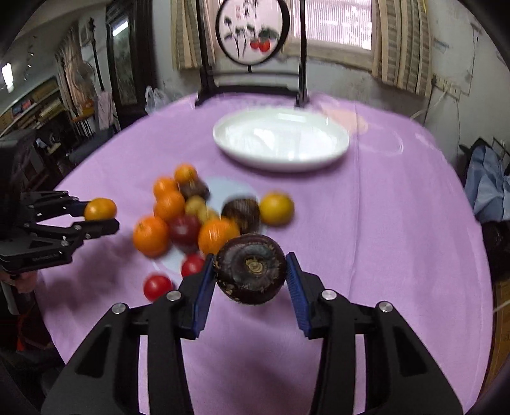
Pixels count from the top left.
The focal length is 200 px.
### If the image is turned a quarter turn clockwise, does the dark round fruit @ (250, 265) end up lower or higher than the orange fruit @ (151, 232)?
lower

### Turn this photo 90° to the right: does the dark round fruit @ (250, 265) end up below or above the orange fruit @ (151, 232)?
below

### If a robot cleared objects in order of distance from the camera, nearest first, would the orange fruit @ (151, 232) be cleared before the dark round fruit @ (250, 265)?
no

